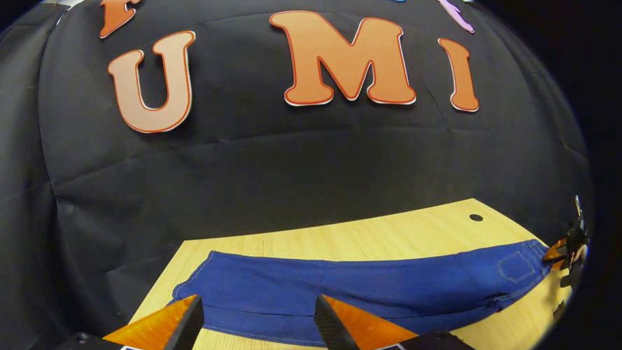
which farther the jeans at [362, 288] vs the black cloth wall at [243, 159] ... The black cloth wall
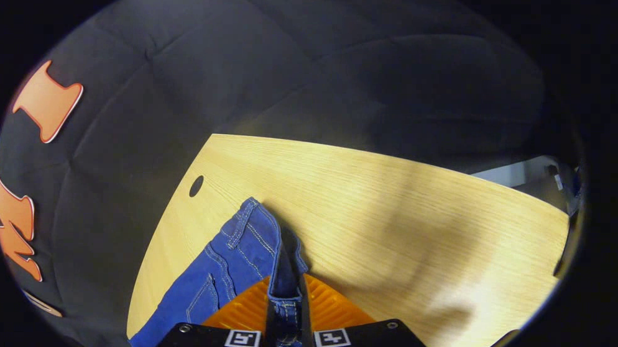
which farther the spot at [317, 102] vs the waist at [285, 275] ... The spot at [317, 102]
